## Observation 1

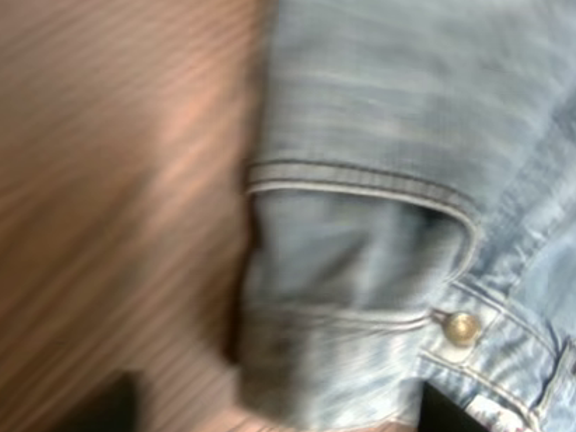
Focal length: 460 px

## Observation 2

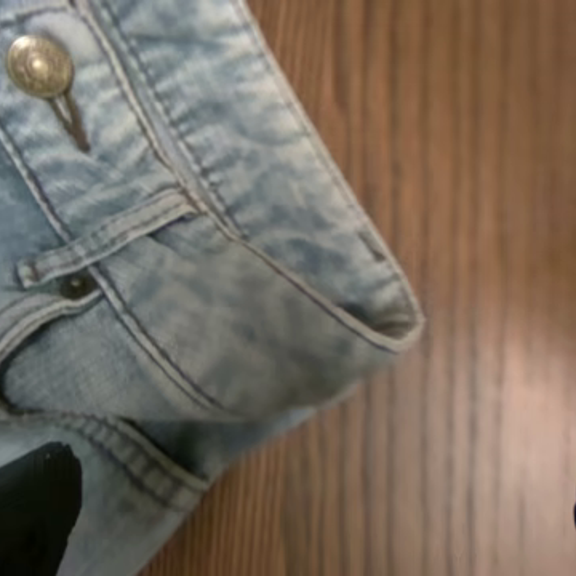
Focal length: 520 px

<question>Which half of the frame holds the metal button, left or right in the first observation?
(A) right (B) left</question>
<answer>A</answer>
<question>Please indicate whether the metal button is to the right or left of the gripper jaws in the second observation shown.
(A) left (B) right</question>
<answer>A</answer>
